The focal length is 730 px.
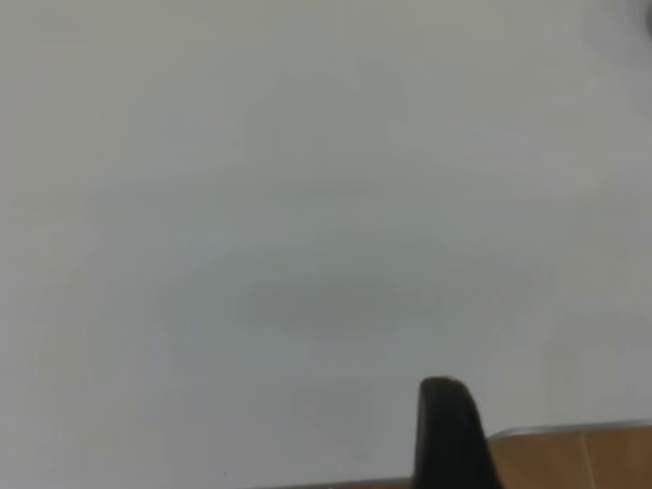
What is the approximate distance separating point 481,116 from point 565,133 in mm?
63

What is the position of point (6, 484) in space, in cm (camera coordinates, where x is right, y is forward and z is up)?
(-19.8, 45.0, -14.9)

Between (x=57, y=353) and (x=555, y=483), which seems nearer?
(x=57, y=353)

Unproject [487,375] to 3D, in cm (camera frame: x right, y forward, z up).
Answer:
(10.5, 47.1, -8.5)

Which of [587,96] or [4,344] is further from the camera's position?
[587,96]

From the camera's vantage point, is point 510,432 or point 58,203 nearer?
point 510,432

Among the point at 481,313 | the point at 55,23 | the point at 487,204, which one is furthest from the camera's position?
the point at 55,23

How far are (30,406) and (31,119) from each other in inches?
9.05

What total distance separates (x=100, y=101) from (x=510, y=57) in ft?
1.07

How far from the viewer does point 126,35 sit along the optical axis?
1.996 ft

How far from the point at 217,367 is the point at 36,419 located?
11.9 centimetres

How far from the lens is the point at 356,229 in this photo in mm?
522

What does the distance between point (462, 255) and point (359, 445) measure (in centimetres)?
15.1

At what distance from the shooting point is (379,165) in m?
0.55

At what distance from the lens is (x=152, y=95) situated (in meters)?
0.58

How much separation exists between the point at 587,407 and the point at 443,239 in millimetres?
145

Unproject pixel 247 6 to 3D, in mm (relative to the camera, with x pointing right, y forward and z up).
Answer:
(-66, 619, 200)

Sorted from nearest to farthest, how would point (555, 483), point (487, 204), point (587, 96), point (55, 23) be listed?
point (487, 204) → point (587, 96) → point (55, 23) → point (555, 483)

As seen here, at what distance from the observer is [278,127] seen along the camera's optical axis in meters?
0.56

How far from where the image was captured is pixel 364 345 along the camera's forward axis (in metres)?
0.48

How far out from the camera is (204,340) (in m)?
0.49

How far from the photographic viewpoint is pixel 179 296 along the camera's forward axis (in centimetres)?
50.2

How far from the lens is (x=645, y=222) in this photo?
518 mm
